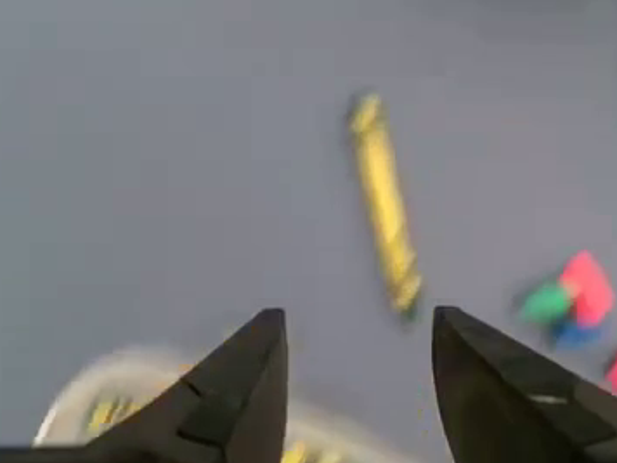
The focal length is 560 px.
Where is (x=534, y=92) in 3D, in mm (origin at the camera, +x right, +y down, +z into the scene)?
(93, -57, 233)

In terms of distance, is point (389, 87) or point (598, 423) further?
point (389, 87)

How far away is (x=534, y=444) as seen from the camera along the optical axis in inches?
2.64

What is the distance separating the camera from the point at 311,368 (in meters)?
0.222

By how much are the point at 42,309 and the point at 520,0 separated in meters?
0.219

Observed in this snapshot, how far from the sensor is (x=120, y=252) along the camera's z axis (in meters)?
0.206

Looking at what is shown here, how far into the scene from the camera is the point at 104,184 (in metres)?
0.204

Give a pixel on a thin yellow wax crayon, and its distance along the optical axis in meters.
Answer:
(383, 228), 0.220 meters

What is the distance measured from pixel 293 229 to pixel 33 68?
0.108 metres

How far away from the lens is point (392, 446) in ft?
0.757

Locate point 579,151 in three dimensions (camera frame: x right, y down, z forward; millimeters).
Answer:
(114, -33, 239)

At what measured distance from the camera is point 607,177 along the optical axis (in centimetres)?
24.2

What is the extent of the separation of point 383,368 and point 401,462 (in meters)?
0.041

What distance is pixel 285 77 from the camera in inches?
8.42

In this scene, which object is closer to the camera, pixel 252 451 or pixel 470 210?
pixel 252 451

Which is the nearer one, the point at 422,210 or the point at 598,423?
the point at 598,423

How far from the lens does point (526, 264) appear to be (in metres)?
0.237

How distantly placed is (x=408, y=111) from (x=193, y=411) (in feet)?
0.589

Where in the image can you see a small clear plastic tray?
[127,387]
